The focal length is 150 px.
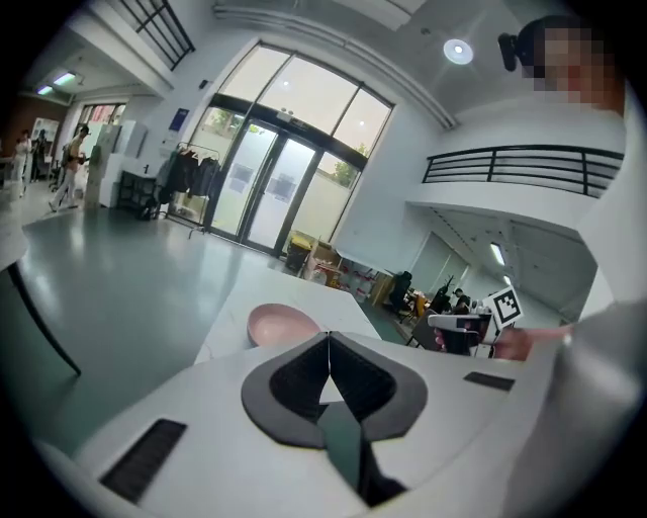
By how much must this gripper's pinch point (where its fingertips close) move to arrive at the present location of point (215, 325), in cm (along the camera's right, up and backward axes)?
(-33.3, -14.3, -26.4)

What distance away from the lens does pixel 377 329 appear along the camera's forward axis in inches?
94.14

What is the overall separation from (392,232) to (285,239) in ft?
7.988

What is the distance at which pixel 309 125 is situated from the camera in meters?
2.490

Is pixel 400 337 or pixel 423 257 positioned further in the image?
pixel 423 257

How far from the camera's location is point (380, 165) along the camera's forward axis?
2863 millimetres

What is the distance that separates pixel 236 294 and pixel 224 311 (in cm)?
10.6

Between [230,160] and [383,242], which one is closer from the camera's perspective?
[230,160]

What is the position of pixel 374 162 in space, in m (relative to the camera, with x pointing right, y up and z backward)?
(1.016, 2.030, -2.826)

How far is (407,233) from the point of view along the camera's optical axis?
3503 mm

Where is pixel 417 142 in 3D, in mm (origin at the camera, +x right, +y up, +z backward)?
(2171, 2797, -2812)

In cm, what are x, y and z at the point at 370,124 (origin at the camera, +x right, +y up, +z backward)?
(102.2, 309.3, -278.8)

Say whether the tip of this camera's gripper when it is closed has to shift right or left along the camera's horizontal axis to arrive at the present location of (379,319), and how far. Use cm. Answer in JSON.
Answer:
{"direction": "right", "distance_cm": 104.1}

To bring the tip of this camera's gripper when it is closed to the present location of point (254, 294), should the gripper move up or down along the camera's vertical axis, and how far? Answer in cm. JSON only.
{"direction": "down", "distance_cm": 9.7}

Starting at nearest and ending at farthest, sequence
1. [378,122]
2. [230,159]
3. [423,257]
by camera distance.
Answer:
[230,159] < [378,122] < [423,257]

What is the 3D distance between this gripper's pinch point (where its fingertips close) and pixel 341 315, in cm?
69.2

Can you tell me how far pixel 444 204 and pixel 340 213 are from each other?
210.1cm

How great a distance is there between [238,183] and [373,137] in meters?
3.137

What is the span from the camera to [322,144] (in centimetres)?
269.2

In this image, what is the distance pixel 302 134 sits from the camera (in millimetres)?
2528

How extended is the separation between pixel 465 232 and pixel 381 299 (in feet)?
9.916

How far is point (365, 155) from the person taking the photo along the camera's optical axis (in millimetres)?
2995

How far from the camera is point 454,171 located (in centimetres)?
232.7

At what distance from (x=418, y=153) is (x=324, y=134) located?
7.376 feet

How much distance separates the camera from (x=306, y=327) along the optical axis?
53.5 cm

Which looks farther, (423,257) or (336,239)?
(423,257)

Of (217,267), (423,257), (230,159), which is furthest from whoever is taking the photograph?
(423,257)
